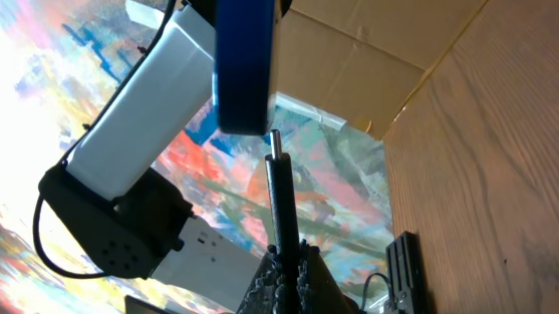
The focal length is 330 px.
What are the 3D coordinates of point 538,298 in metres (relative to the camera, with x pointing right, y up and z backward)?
(0.254, -0.139, -0.314)

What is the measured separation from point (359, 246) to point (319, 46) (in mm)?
746

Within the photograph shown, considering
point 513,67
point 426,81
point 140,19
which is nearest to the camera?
point 513,67

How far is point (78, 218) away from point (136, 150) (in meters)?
0.08

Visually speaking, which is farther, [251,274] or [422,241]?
[422,241]

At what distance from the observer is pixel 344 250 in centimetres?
120.3

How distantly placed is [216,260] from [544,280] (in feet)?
1.07

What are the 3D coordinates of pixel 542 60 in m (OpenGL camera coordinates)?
(0.348, 0.127, -0.423)

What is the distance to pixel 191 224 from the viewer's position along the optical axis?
0.35 meters

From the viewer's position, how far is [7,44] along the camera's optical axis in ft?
2.94

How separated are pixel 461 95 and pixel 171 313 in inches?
66.48

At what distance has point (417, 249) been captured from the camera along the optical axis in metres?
0.53

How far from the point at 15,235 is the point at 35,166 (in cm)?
62.9

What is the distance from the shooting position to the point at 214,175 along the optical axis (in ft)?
3.58

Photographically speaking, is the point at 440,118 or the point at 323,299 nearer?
the point at 323,299

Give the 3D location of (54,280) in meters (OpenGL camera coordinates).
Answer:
(-1.267, -0.697, -1.829)

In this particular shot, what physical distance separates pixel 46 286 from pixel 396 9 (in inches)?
90.29

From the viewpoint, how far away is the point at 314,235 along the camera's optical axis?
1.18m

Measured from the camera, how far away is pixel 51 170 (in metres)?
0.27

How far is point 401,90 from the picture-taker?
2.523 ft

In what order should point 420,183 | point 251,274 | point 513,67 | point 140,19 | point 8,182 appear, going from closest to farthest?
1. point 251,274
2. point 513,67
3. point 420,183
4. point 140,19
5. point 8,182

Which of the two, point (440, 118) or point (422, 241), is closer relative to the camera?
point (422, 241)

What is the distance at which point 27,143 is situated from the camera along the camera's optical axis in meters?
1.14
